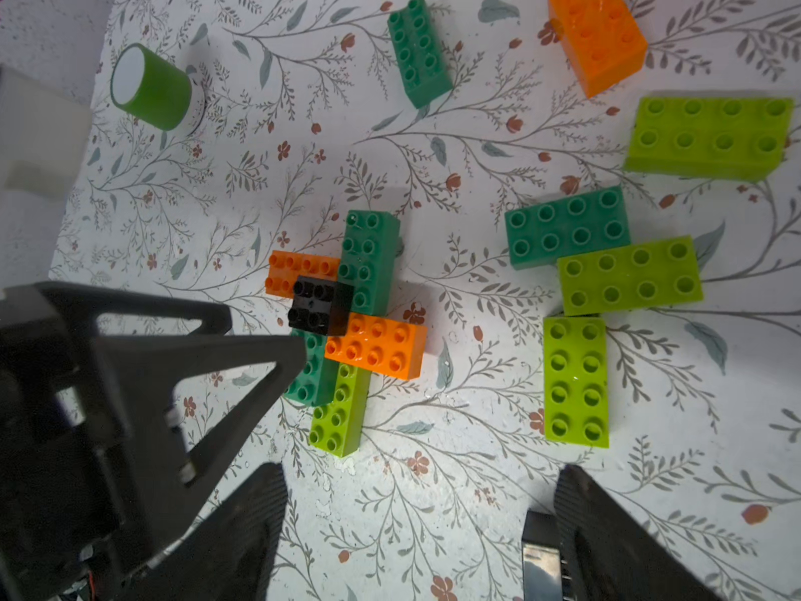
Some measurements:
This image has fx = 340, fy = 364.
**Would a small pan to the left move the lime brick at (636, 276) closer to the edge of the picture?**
yes

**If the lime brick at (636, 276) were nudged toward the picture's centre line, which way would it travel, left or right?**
left

